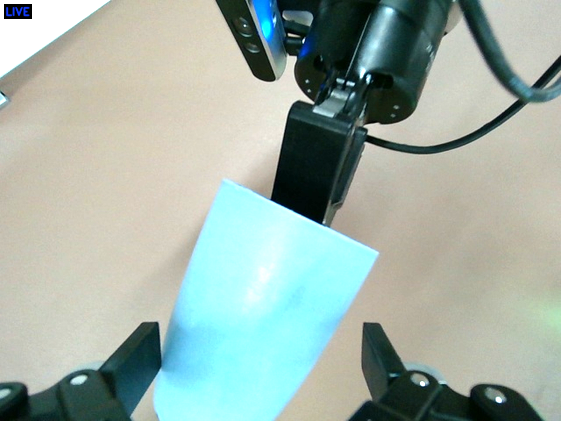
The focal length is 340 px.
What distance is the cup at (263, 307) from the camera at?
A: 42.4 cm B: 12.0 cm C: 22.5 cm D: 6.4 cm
B
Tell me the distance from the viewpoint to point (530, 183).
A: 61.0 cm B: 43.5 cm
A
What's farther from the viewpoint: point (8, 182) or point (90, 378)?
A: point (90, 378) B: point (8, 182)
B
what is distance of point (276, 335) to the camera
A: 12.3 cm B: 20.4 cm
A
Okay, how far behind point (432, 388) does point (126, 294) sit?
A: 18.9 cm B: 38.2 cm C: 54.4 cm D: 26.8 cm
B
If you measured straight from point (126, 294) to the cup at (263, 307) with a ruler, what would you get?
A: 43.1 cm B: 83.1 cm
A
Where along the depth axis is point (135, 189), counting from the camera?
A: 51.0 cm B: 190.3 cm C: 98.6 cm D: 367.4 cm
A
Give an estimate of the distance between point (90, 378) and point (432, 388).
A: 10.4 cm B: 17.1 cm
A
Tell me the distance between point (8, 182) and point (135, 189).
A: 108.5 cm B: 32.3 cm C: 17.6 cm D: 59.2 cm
C
